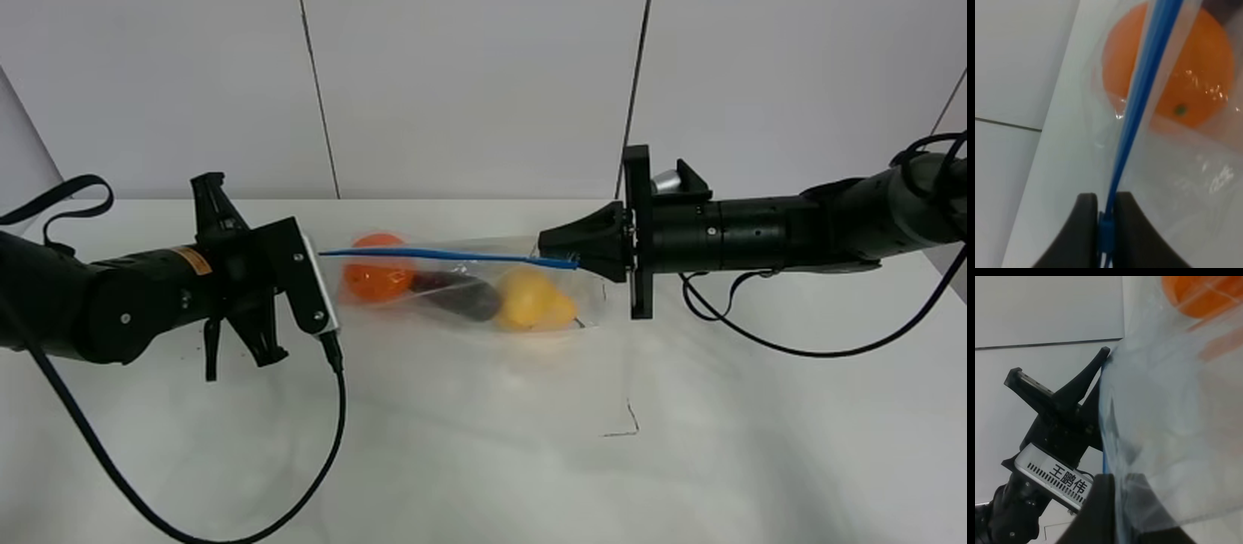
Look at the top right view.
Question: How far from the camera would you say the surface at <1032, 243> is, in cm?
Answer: Around 42.8 centimeters.

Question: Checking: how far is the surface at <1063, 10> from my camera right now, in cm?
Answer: The surface at <1063, 10> sits about 46.4 centimeters away.

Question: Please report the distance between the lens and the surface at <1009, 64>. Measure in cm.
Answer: 45.3 centimeters from the camera.

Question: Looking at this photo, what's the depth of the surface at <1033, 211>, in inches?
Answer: Depth: 17.4 inches.

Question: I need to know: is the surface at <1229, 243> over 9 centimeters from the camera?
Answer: Yes.

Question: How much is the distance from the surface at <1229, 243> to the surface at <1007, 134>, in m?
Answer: Looks like 0.345 meters.

